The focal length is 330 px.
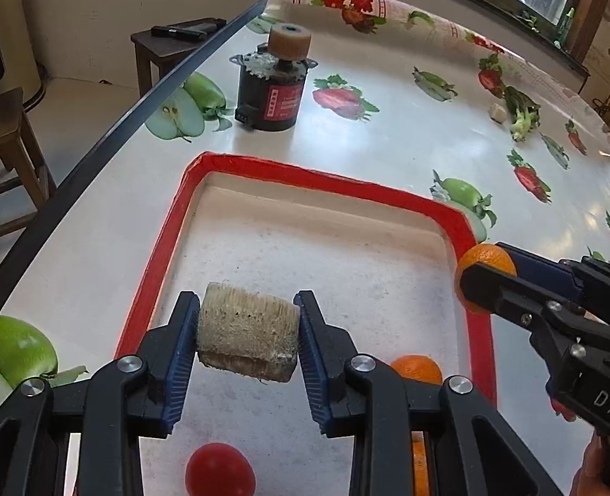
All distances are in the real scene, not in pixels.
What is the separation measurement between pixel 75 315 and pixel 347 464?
0.170 metres

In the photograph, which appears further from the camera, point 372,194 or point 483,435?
point 372,194

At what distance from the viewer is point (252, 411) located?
15.7 centimetres

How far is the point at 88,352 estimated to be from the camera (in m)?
0.146

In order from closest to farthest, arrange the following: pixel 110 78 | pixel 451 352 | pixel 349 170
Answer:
pixel 451 352
pixel 349 170
pixel 110 78

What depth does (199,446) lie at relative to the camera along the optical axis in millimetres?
140

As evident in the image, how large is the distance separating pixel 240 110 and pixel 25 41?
68.95 inches

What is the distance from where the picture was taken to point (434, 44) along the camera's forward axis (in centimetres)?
46.0

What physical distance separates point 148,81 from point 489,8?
1345mm

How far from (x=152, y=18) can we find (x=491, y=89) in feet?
4.559

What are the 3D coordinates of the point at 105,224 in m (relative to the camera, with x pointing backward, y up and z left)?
(-0.177, 0.012, 0.121)

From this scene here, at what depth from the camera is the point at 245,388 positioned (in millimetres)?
163

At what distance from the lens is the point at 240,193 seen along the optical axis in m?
0.231

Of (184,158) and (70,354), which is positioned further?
(184,158)

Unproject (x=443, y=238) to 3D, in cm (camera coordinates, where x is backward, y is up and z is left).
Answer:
(-25.1, 0.5, -11.2)

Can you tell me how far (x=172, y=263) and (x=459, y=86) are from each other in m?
0.511

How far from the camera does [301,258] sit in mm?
214

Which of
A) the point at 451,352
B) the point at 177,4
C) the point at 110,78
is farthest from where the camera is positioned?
the point at 110,78

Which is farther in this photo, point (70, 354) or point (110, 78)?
point (110, 78)

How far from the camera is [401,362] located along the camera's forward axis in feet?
0.548

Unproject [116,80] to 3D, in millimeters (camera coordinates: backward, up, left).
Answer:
(-1391, 889, 975)

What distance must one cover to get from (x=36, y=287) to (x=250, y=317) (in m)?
0.136

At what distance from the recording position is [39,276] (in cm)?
14.2
